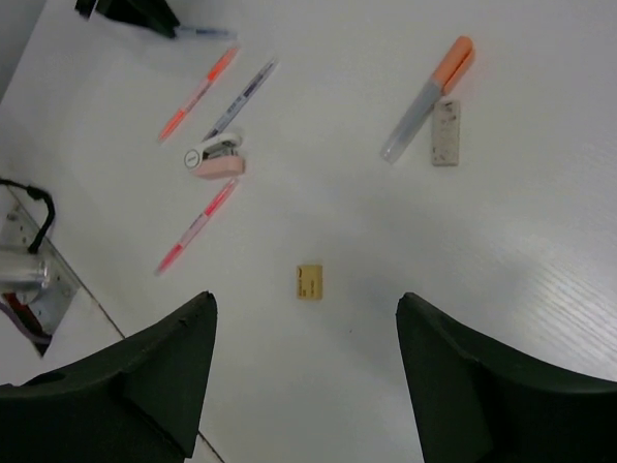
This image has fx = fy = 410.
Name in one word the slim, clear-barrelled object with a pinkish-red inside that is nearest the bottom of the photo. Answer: Pen
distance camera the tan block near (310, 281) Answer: 38.0 cm.
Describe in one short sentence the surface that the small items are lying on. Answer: They are lying on a smooth, plain, whitish surface.
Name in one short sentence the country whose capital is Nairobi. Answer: Nairobi is the capital of Kenya.
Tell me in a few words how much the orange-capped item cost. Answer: Can't tell from the photo.
